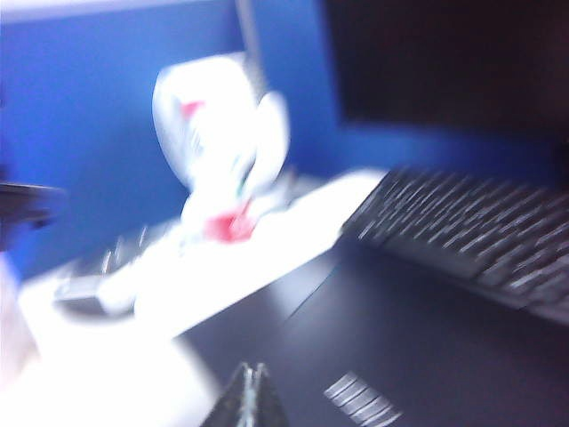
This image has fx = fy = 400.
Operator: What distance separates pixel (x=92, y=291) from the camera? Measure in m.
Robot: ~0.532 metres
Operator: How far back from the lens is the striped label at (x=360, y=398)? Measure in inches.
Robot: ~11.5 inches
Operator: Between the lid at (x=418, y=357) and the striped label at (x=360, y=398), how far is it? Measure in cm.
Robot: ~5.9 centimetres
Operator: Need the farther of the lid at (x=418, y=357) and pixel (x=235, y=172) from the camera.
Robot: Pixel (x=235, y=172)
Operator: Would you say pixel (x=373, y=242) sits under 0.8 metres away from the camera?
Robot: Yes
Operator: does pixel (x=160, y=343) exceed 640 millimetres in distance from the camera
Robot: No
